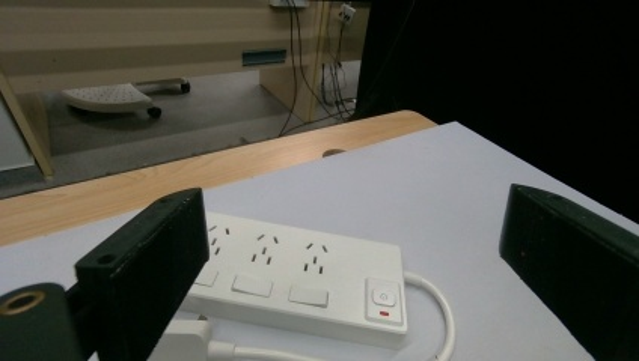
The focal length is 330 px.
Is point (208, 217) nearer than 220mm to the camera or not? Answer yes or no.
No
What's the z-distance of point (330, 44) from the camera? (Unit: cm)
Roughly 155.7cm.
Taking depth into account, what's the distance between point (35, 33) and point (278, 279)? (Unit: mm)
Somewhere around 1235mm.
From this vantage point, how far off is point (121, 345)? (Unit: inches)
Point (121, 345) sits about 2.4in away.
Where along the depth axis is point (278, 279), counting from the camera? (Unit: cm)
Close to 25.9cm.
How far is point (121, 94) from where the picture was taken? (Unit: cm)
About 157.9cm.
